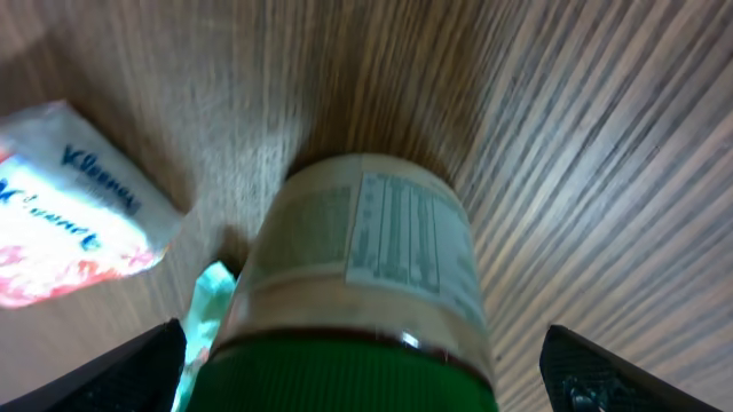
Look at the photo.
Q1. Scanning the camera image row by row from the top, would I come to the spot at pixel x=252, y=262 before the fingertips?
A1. Yes.

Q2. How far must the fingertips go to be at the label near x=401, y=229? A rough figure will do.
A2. Roughly 0.03m.

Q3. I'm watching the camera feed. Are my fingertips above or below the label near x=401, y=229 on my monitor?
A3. Below.

